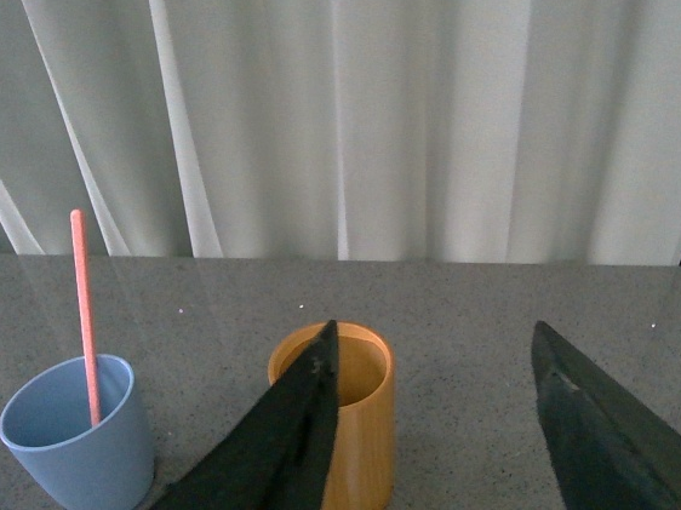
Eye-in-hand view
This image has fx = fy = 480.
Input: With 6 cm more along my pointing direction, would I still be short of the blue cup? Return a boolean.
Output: true
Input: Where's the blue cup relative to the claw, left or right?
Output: left
